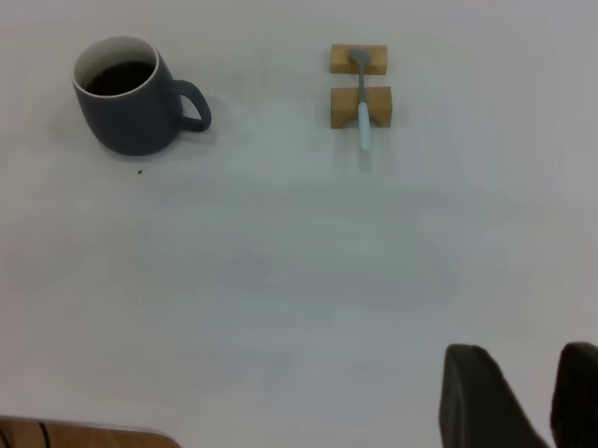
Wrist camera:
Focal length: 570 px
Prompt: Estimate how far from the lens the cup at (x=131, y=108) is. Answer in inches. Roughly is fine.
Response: 21 inches

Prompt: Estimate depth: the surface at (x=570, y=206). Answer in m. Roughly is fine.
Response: 0.55 metres

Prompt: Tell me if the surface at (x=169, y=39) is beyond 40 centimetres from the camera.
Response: Yep

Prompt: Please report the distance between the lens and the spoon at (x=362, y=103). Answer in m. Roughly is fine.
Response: 0.58 metres

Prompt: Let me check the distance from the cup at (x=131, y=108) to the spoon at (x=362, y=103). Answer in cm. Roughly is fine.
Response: 23 centimetres

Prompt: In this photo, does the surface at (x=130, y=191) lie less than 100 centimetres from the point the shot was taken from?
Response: Yep

